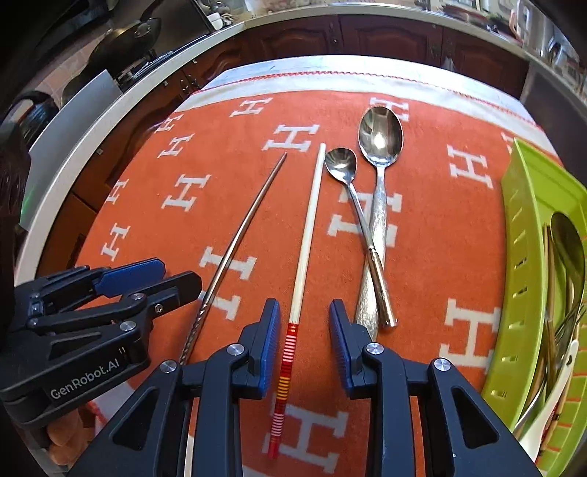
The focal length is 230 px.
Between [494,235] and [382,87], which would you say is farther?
[382,87]

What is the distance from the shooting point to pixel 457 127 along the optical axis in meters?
0.178

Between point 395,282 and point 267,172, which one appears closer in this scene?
point 395,282

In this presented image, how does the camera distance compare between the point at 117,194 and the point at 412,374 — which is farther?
the point at 117,194

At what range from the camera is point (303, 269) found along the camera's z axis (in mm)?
141

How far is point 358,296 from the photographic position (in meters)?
0.129

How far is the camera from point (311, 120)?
0.690 feet

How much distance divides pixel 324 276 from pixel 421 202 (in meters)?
0.090

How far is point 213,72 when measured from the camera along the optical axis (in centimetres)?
49.4

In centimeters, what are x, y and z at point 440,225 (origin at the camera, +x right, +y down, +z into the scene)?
(9.7, -1.9, 13.8)

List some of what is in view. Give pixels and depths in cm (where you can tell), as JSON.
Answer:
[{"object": "wooden chopstick", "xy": [306, 235], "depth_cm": 15.1}, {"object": "small spoon", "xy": [343, 165], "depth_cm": 16.6}, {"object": "green slotted utensil tray", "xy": [520, 257]}, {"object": "large spoon", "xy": [379, 135], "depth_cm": 16.2}]

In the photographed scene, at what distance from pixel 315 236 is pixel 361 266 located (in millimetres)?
37

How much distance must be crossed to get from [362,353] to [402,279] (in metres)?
0.068

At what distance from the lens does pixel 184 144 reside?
0.805 ft

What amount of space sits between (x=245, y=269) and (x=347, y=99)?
224 mm

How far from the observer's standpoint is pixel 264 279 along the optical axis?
14.6 cm

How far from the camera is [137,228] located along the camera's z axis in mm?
197

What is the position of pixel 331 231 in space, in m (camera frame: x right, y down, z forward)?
(0.019, -0.014, 0.152)
